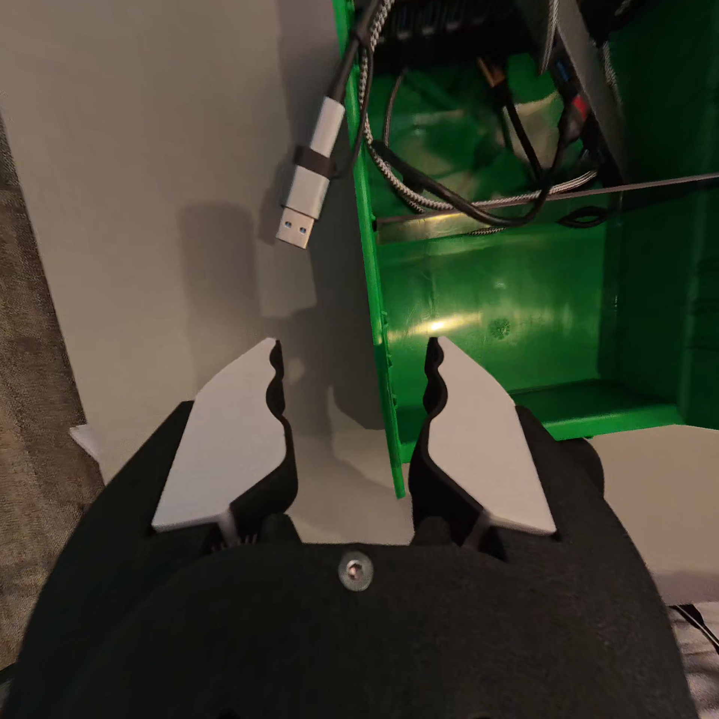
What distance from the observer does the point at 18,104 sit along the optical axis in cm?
19.6

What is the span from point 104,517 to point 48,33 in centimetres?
30.5

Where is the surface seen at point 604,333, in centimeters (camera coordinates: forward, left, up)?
(24.1, -19.6, 2.1)

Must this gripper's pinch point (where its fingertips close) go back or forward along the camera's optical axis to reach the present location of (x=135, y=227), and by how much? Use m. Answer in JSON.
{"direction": "forward", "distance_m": 0.070}

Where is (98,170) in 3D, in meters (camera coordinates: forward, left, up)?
(0.206, 0.178, 0.129)

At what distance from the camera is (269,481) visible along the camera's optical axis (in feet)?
0.221

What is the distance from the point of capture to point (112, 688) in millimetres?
38

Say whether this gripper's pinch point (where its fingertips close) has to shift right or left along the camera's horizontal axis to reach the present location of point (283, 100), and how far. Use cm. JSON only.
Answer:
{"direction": "left", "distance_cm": 5.0}

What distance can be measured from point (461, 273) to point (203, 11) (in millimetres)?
237

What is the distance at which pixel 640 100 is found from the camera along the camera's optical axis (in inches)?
7.69

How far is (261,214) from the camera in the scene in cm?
21.6

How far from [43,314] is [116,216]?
1.084 meters

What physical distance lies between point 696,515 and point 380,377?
0.361 metres

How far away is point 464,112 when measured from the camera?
20.6 cm

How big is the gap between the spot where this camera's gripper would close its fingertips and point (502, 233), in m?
0.159

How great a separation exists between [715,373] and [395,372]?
0.196 m

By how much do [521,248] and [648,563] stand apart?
12.99 inches

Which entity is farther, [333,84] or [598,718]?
[333,84]

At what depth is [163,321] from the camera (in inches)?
9.01

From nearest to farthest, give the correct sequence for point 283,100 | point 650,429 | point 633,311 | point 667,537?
point 283,100
point 633,311
point 650,429
point 667,537

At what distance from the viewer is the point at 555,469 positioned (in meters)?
0.071

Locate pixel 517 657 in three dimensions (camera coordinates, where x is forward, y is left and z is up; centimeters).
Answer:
(4.1, -2.2, -4.0)

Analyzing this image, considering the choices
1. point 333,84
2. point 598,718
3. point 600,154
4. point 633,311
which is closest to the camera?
point 598,718

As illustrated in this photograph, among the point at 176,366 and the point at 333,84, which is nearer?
the point at 333,84

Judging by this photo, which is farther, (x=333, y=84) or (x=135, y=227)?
(x=135, y=227)

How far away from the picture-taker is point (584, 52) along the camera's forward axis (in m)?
0.149

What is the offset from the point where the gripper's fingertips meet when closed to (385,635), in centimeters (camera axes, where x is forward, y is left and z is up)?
(-10.1, -0.5, -4.7)
